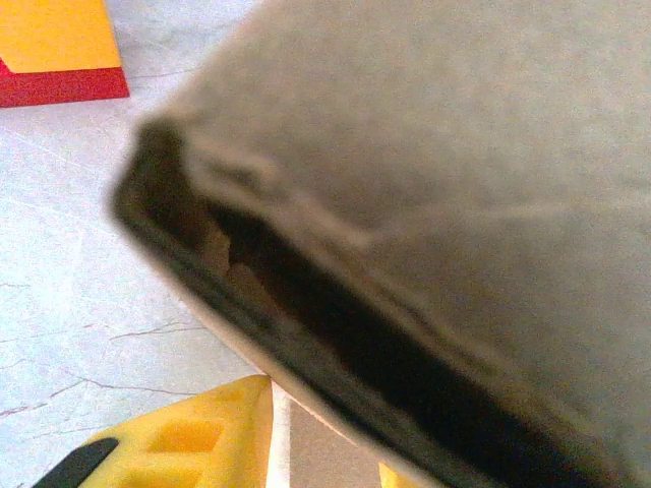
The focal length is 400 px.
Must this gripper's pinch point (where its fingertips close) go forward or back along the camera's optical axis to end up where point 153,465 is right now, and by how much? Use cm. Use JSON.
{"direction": "back", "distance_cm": 3.5}

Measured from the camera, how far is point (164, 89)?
157 mm

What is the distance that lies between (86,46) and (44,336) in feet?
0.31

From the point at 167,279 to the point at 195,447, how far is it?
8.1 centimetres

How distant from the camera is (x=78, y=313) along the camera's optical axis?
0.439 ft

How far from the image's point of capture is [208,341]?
0.472ft

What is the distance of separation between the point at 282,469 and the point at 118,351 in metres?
0.07

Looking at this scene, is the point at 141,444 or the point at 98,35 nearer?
the point at 141,444

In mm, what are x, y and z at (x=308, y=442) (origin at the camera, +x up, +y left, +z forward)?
(-73, 4, 147)

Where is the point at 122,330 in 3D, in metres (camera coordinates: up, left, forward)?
(-0.029, 0.068, 0.137)

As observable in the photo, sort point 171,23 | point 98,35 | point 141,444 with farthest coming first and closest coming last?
point 171,23 > point 98,35 > point 141,444

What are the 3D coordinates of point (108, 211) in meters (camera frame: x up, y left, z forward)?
(0.012, 0.076, 0.143)

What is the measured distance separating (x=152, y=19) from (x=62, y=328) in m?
0.12

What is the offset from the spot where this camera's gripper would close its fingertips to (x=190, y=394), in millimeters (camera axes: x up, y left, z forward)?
(-17, 46, 46)

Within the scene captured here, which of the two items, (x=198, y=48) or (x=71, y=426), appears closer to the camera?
(x=71, y=426)

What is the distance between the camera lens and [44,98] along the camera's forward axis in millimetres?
139

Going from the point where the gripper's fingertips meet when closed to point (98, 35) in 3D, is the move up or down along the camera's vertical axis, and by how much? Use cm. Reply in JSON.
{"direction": "up", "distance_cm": 9.8}

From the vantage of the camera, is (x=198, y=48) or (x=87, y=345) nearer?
(x=87, y=345)

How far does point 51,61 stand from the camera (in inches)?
4.85

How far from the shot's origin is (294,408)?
5.82 inches

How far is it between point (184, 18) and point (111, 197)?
0.08m

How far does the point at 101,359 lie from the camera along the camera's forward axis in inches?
5.24

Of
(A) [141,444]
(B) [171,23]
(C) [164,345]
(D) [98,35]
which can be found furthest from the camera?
(B) [171,23]

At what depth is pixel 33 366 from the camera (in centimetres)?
12.7

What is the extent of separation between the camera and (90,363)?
13.2 cm

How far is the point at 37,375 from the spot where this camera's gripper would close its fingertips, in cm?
9.8
